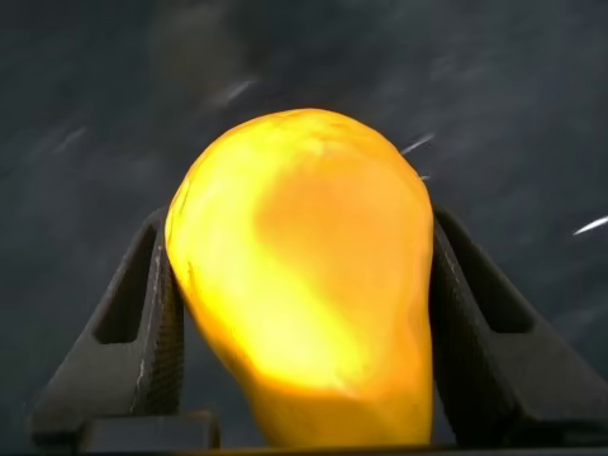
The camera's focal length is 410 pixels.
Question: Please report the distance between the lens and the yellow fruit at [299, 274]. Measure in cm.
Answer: Roughly 7.9 cm

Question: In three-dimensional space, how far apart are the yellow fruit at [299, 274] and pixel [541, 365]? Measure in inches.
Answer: Roughly 1.8 in

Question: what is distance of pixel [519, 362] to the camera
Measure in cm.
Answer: Roughly 7.7 cm

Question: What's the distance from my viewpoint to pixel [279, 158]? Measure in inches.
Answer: Roughly 3.4 in

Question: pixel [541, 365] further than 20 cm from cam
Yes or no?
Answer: No

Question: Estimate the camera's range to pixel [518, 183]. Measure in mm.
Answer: Roughly 248 mm

